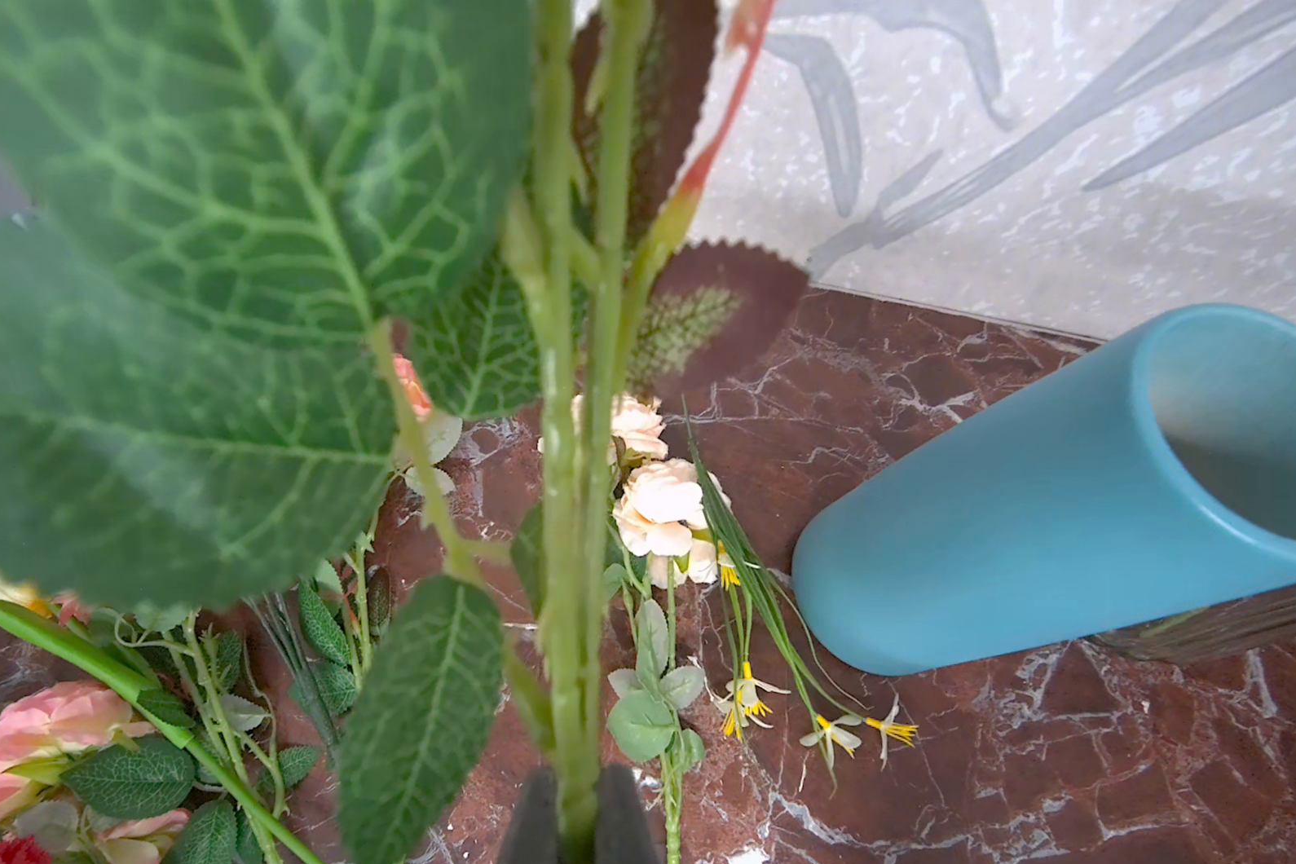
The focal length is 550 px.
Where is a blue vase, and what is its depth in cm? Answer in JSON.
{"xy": [1156, 487], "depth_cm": 14.1}
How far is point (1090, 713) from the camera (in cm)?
32.1
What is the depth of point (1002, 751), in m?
0.315
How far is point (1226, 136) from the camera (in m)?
0.302
